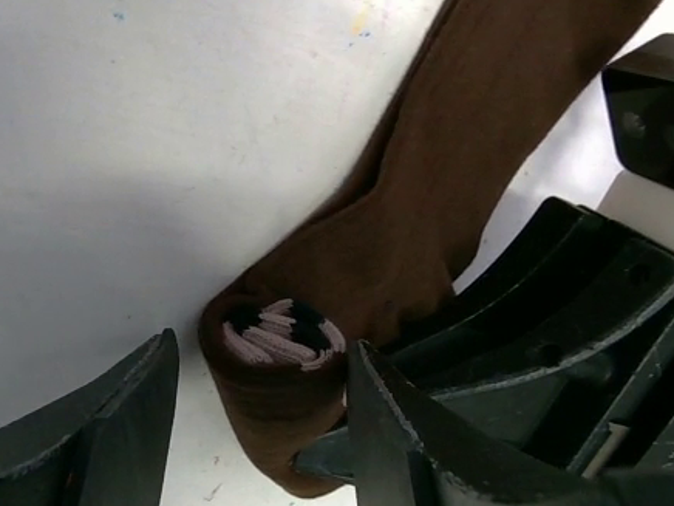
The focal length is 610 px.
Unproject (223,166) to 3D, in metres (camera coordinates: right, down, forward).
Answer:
(-0.027, -0.021, 0.144)

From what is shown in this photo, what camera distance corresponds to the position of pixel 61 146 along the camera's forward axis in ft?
0.38

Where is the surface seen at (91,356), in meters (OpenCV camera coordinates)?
(-0.058, 0.025, 0.139)

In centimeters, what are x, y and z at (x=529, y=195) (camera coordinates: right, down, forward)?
(7.9, -2.4, 26.0)

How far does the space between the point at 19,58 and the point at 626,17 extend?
0.20 meters

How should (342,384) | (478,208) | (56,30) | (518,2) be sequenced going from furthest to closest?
(478,208), (518,2), (342,384), (56,30)

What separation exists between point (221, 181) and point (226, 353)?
1.67 inches

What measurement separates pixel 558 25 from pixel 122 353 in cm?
17.2

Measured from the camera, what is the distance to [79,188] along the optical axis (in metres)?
0.12

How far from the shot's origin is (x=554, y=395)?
7.43 inches

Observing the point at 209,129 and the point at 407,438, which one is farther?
the point at 209,129

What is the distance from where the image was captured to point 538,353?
180 mm

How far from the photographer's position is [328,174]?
17.0 centimetres

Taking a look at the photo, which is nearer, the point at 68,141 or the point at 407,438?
the point at 407,438

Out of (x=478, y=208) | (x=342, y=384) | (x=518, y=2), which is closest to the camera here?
(x=342, y=384)

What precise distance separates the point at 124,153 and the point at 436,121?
0.10 m

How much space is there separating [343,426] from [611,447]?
0.272 ft

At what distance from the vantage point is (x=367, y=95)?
168 millimetres

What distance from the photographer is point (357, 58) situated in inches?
6.29

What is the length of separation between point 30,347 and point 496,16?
157 mm

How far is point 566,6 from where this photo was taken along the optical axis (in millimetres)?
206

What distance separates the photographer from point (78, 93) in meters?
0.11

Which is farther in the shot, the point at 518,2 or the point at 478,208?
the point at 478,208
